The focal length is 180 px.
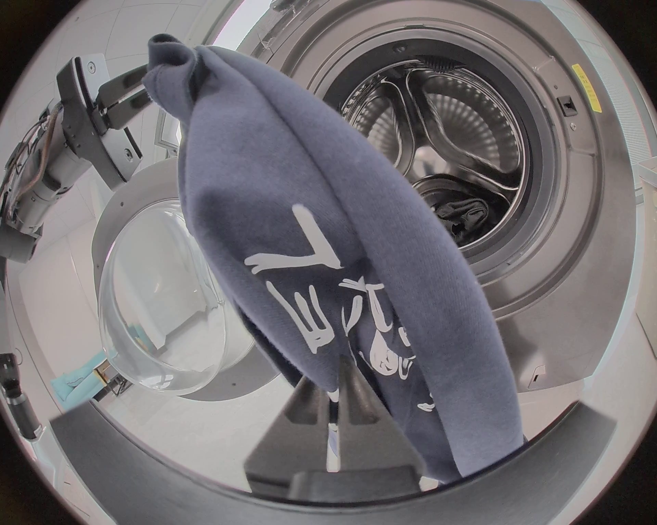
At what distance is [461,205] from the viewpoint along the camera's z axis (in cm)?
24.5

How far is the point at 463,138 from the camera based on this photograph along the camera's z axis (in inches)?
11.75

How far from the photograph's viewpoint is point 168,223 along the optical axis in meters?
0.194

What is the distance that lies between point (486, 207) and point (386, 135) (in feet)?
1.075

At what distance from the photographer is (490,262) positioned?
0.533 ft

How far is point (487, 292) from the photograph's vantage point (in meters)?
0.178

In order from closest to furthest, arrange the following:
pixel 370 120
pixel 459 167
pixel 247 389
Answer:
pixel 247 389 < pixel 459 167 < pixel 370 120

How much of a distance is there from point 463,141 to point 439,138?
0.059 metres

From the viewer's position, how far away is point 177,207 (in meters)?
0.207

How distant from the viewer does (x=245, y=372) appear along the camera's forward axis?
0.266 meters

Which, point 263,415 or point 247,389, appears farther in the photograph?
point 263,415

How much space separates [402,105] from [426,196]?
24.6 centimetres

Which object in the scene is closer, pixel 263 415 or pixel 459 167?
pixel 459 167

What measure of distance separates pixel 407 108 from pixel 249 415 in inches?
40.99

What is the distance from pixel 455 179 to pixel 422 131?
5.52 inches

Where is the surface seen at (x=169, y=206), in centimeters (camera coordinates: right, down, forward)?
(-24.1, -8.4, 20.6)

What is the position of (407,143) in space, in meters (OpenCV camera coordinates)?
(0.194, -0.293, 0.365)

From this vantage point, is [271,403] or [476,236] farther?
[271,403]

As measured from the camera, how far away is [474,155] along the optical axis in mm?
301

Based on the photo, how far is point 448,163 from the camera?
1.122 ft

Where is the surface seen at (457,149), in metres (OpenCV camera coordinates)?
(0.299, -0.261, 0.313)

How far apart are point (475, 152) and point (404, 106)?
206mm

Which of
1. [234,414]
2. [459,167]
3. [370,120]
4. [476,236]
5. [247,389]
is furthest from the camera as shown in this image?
[234,414]
